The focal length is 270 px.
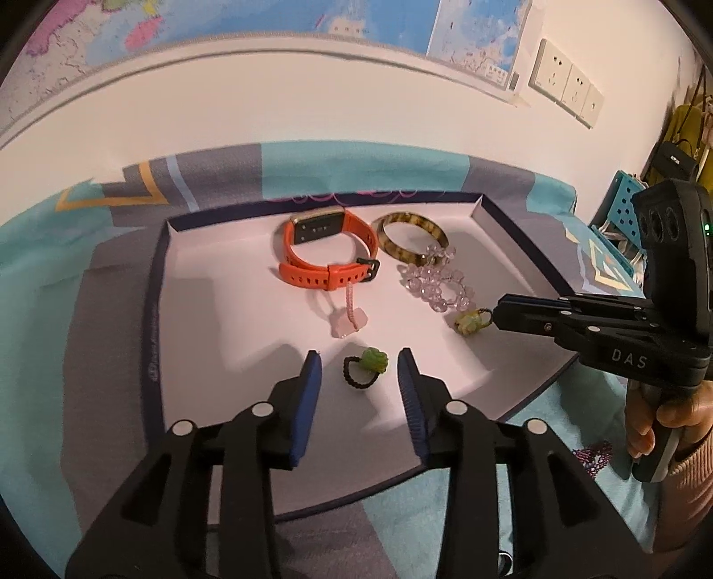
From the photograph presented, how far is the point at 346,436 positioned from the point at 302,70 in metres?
0.282

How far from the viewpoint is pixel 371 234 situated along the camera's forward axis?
0.641 feet

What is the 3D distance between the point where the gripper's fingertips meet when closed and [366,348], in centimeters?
2.3

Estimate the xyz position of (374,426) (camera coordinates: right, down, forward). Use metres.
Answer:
(0.008, 0.069, 0.124)

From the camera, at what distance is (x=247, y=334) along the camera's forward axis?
144mm

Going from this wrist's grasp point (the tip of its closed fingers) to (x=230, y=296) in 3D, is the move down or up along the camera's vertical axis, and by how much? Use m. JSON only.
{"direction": "up", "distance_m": 0.029}

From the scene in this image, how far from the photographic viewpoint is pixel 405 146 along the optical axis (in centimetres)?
28.1

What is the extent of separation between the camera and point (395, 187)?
29.7 centimetres

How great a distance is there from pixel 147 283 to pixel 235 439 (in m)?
0.107

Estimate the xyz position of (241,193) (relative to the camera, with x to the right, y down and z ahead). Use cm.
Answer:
(-11.3, -9.1, 23.7)

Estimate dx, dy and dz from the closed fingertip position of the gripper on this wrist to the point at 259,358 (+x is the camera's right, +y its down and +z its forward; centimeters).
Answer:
(-5.3, 0.3, 0.6)

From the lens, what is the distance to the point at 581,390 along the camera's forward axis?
6.06 inches

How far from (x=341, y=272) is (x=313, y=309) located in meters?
0.028

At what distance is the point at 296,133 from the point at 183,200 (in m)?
0.128

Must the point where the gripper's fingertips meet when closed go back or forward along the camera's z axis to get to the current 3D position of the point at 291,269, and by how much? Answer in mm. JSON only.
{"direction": "forward", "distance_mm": 31}

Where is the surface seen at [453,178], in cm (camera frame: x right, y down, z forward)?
(12.2, -13.9, 31.6)

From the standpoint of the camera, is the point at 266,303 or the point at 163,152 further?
the point at 163,152

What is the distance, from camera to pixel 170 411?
95mm

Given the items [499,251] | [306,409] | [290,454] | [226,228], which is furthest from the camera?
[499,251]

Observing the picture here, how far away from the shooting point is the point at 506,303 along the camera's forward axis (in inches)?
6.05

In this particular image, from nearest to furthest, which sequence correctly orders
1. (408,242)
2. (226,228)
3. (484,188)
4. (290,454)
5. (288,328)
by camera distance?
(290,454)
(288,328)
(226,228)
(408,242)
(484,188)

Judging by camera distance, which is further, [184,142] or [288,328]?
[184,142]

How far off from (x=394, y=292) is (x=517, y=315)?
0.273 feet

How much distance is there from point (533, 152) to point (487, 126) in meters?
0.132

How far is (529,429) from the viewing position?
6.1 centimetres

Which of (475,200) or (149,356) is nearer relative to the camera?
(149,356)

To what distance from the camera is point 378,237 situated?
0.212m
